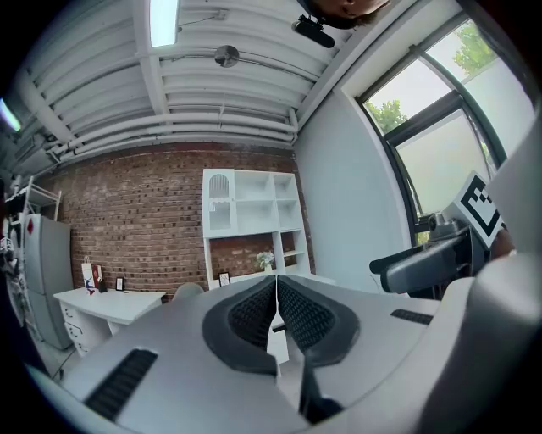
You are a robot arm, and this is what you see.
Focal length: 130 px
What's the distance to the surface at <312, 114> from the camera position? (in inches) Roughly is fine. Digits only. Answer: 61
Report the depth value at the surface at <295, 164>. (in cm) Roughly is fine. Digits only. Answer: 201
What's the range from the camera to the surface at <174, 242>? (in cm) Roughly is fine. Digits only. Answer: 114
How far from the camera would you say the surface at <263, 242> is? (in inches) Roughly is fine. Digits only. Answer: 60
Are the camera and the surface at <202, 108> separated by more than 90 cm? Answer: yes
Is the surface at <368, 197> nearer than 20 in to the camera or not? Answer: no
